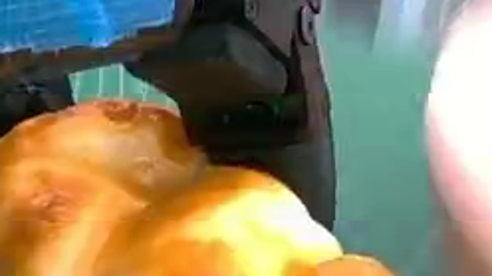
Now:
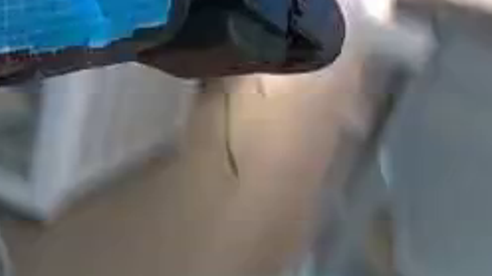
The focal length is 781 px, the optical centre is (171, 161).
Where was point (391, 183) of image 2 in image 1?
out of view
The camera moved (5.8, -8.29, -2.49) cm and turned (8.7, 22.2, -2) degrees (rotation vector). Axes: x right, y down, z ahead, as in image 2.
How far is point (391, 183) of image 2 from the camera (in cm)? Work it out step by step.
In image 1: out of view, so can't triangulate
Estimated depth ≈ 104.4 cm
